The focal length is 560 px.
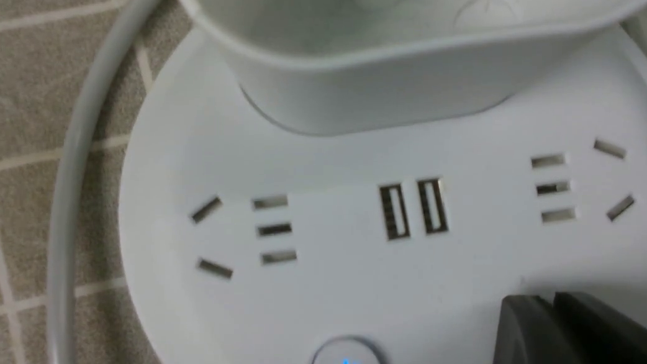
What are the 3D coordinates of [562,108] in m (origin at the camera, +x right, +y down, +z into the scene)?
(0.053, -0.016, 0.124)

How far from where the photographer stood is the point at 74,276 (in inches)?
5.83

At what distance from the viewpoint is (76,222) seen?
15.0 centimetres

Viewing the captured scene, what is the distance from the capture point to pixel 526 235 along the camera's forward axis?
123 mm

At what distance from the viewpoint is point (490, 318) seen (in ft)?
0.398

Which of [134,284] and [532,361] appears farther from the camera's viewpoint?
[134,284]

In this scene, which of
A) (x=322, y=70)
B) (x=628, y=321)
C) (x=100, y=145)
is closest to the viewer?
(x=322, y=70)

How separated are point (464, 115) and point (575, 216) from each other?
3.3 cm

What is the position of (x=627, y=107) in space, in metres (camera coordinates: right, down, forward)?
(0.067, -0.017, 0.124)

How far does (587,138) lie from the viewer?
0.406 ft

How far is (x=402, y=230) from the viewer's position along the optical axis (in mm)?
122

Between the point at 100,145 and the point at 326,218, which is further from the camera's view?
the point at 100,145

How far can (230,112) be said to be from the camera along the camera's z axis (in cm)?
12.4

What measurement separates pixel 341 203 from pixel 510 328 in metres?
0.043

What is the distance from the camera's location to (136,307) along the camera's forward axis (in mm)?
125

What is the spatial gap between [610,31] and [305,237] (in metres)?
0.082

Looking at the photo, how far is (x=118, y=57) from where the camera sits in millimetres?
153

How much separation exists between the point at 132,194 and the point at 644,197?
0.372 feet

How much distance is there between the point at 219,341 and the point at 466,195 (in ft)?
0.205

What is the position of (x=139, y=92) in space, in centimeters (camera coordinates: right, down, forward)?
(-5.0, -2.4, 15.5)

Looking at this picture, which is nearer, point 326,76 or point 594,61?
point 326,76

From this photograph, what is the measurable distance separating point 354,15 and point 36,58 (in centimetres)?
8.9

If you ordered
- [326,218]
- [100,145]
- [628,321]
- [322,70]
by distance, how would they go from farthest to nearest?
1. [100,145]
2. [326,218]
3. [628,321]
4. [322,70]
